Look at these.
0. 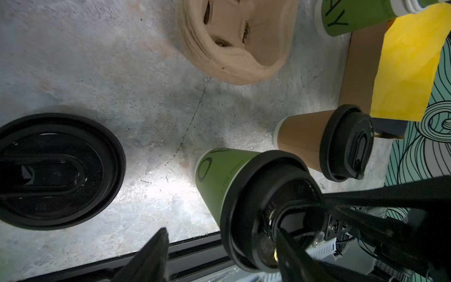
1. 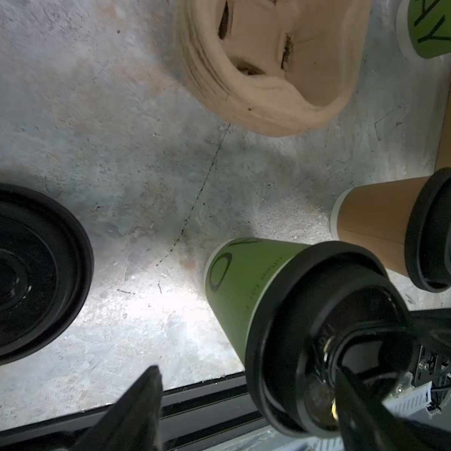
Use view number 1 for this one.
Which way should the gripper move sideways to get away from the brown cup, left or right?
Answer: left
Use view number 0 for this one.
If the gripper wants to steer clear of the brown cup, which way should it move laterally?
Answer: left
